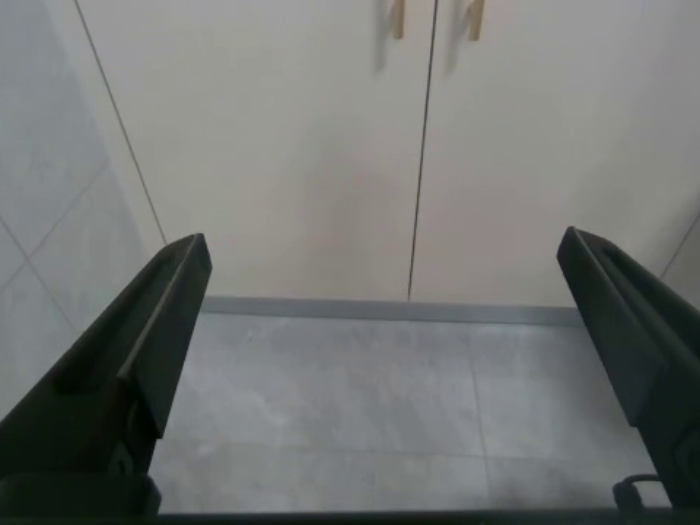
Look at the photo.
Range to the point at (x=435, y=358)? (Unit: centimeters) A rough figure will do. 92 cm
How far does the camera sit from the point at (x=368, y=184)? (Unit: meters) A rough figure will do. 0.71 m
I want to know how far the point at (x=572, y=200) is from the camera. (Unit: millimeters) 713 mm
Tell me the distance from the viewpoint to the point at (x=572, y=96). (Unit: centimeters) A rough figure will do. 60 cm
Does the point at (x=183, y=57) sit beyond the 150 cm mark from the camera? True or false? false
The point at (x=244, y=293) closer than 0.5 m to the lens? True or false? false
